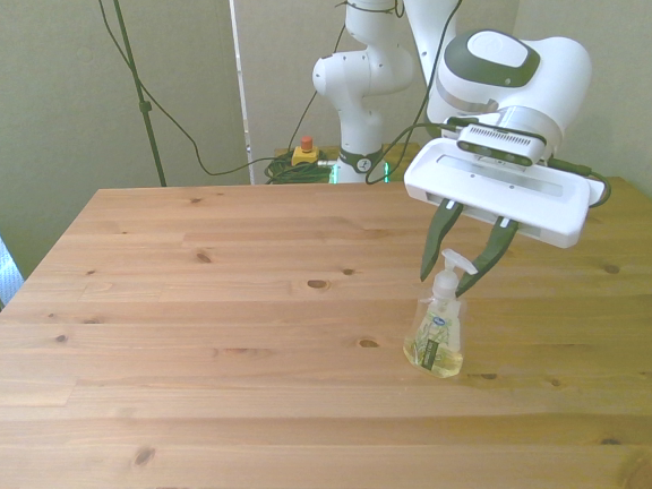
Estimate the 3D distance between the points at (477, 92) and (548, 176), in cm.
13.3
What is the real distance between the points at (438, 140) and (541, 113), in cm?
11.4
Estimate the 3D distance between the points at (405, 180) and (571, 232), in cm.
18.7
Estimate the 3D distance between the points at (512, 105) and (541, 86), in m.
0.039
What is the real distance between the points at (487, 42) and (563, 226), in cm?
23.8
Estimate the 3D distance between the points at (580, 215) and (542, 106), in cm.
13.6
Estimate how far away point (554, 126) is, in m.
0.497
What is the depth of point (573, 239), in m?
0.450
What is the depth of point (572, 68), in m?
0.517
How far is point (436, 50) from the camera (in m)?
0.682
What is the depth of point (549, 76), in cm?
51.5
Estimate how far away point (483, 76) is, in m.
0.523
